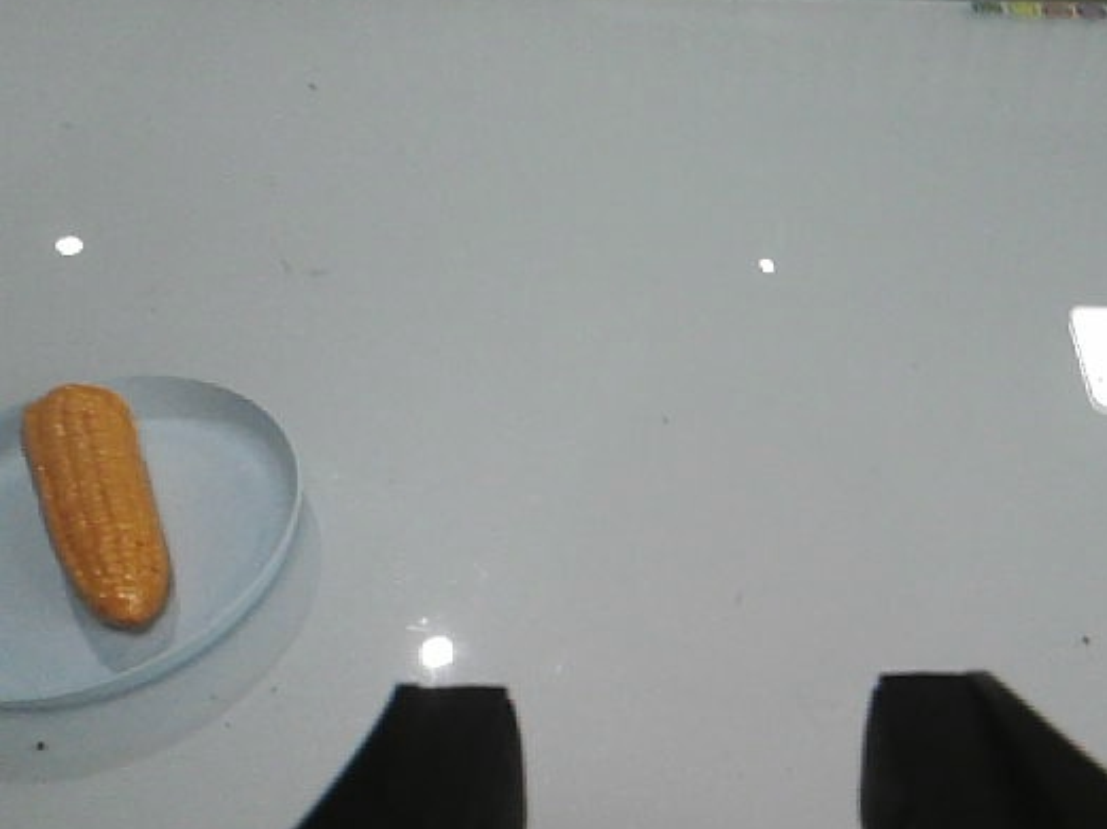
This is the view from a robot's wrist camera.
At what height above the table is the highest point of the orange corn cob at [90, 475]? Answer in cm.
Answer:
4.3 cm
